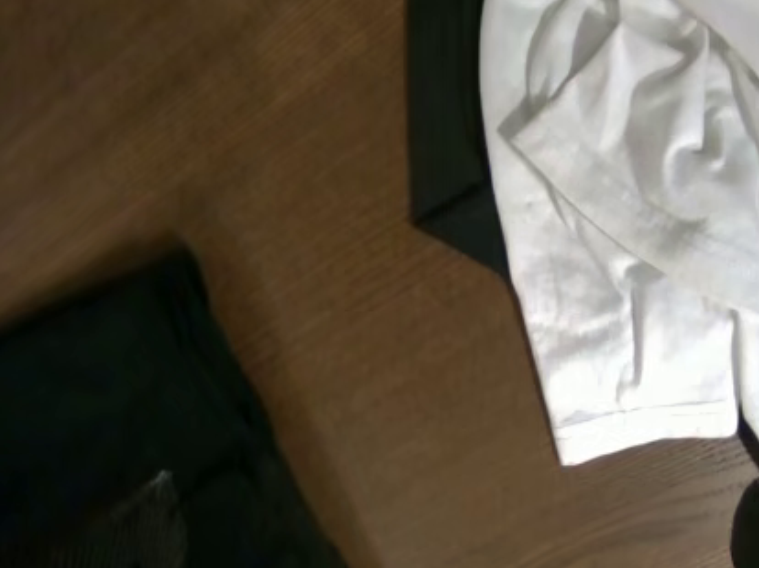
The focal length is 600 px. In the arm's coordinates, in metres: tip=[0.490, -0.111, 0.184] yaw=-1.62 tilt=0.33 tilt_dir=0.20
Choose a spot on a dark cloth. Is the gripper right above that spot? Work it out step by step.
Dark cloth: pixel (101, 398)
Going straight down, the gripper lands at: (492, 317)
Error right in the image ≈ -0.201 m
Error up in the image ≈ -0.047 m
Image right, in the arm's axes = (cos(yaw), sin(yaw)) = (cos(-1.62), sin(-1.62)) = (-0.049, -0.999)
Image up, in the arm's axes = (-sin(yaw), cos(yaw)) = (0.999, -0.049)
Move = error right * image right + error up * image up = -0.201 * (-0.049, -0.999) + (-0.047) * (0.999, -0.049) = (-0.037, 0.203) m
Goal = tip + move = (0.490, -0.111) + (-0.037, 0.203) = (0.453, 0.092) m
Length of the move = sqrt((-0.037)^2 + 0.203^2) = 0.206 m
Lined up (within 0.02 m)? 0.206 >= 0.02, so no
